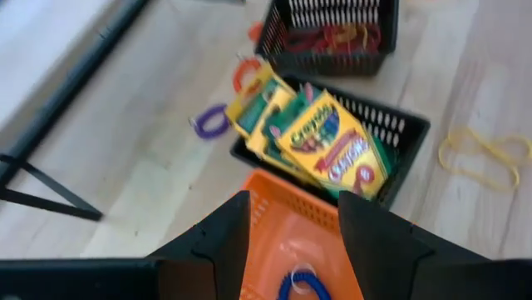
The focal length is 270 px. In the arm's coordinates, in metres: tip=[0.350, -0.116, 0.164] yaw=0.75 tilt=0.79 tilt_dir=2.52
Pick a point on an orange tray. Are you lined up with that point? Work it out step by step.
Orange tray: at (294, 230)
Going straight down, the gripper lands at: (314, 242)
Offset right in the picture ≈ -0.019 m
Offset up in the picture ≈ 0.012 m
Picture right, in the arm's axes = (cos(yaw), sin(yaw)) = (cos(0.75), sin(0.75)) = (0.732, 0.682)
Picture up, in the arm's axes = (-sin(yaw), cos(yaw)) = (-0.682, 0.732)
Move = offset right × picture right + offset up × picture up = -0.019 × (0.732, 0.682) + 0.012 × (-0.682, 0.732) = (-0.022, -0.004) m
New position = tip + move = (0.350, -0.116) + (-0.022, -0.004) = (0.328, -0.120) m
Length of the move = √((-0.022)² + (-0.004)²) = 0.022 m
Lined up (within 0.02 m)? 0.022 ≥ 0.02, so no
